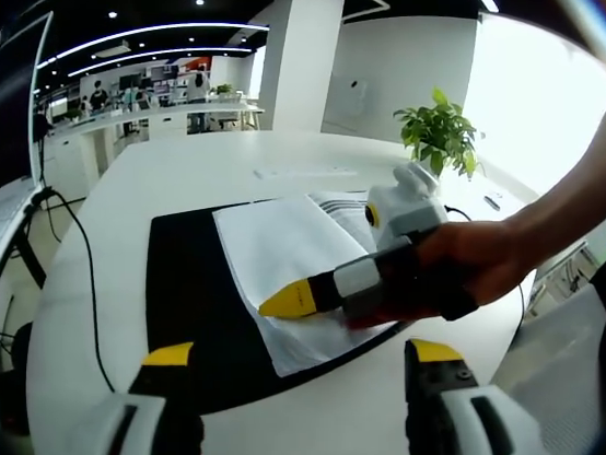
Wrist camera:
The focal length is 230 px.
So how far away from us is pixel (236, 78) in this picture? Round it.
Maybe 19 feet.
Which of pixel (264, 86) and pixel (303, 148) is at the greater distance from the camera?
Looks like pixel (264, 86).
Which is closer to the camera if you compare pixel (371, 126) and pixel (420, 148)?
Pixel (420, 148), I think.
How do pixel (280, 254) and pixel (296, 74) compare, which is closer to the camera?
Pixel (280, 254) is the nearer one.
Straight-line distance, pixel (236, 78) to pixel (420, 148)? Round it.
23 feet
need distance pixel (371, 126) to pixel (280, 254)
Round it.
I get 10 feet.
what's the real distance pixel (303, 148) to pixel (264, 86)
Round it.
approx 8 feet
